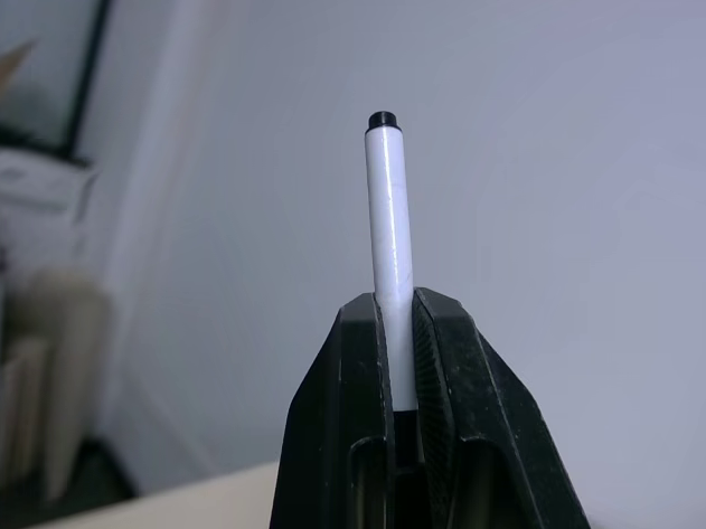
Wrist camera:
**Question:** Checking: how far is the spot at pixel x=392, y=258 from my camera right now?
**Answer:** 3.7 in.

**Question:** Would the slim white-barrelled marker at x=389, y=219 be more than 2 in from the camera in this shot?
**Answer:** Yes.

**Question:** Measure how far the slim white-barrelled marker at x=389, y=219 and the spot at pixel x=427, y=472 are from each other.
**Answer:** 2.0 in.

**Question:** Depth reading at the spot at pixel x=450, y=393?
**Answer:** 2.5 in.

